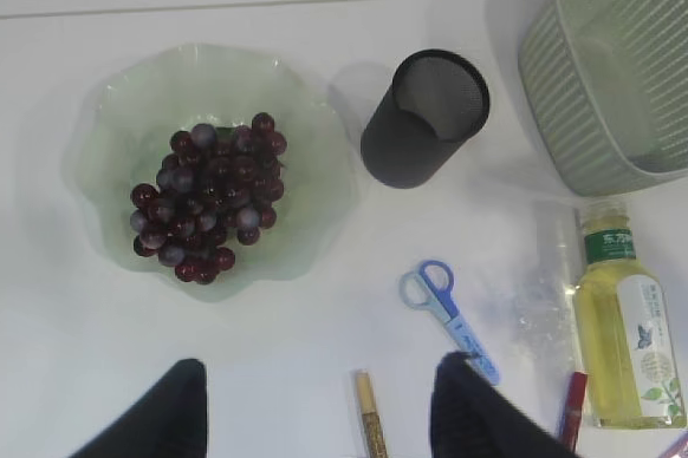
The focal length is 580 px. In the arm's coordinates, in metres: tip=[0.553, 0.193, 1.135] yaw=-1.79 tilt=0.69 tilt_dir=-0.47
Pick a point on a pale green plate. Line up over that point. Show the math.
Pale green plate: at (193, 84)
Going straight down, the gripper lands at: (222, 414)
Error right in the picture ≈ -0.041 m
Error up in the picture ≈ 0.276 m
Picture right, in the arm's axes = (cos(yaw), sin(yaw)) = (cos(-1.79), sin(-1.79)) = (-0.217, -0.976)
Picture up, in the arm's axes = (-sin(yaw), cos(yaw)) = (0.976, -0.217)
Move = error right * picture right + error up * picture up = -0.041 * (-0.217, -0.976) + 0.276 * (0.976, -0.217) = (0.278, -0.020) m
Target = tip + move = (0.553, 0.193) + (0.278, -0.020) = (0.831, 0.173) m
Distance to move = sqrt(0.278^2 + (-0.020)^2) = 0.279 m
Lined up already (within 0.02 m)? 0.279 >= 0.02, so no
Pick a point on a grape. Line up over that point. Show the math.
Grape: at (142, 194)
Going straight down, the gripper lands at: (222, 414)
Error right in the picture ≈ -0.070 m
Error up in the picture ≈ 0.151 m
Picture right, in the arm's axes = (cos(yaw), sin(yaw)) = (cos(-1.79), sin(-1.79)) = (-0.217, -0.976)
Picture up, in the arm's axes = (-sin(yaw), cos(yaw)) = (0.976, -0.217)
Move = error right * picture right + error up * picture up = -0.070 * (-0.217, -0.976) + 0.151 * (0.976, -0.217) = (0.163, 0.036) m
Target = tip + move = (0.553, 0.193) + (0.163, 0.036) = (0.716, 0.229) m
Distance to move = sqrt(0.163^2 + 0.036^2) = 0.167 m
Lined up already (within 0.02 m)? 0.167 >= 0.02, so no
